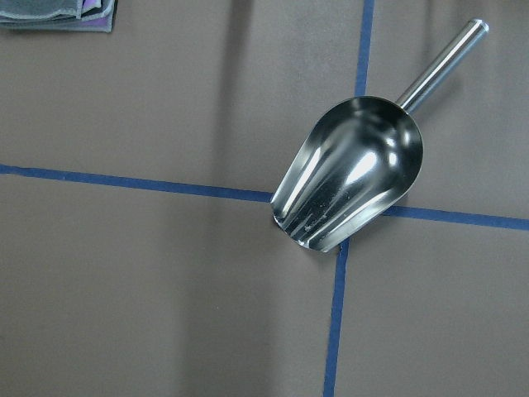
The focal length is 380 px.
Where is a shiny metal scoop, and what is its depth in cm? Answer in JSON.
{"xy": [359, 160], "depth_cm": 34.2}
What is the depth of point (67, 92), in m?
0.40
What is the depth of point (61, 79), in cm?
40.3
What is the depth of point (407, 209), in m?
0.36
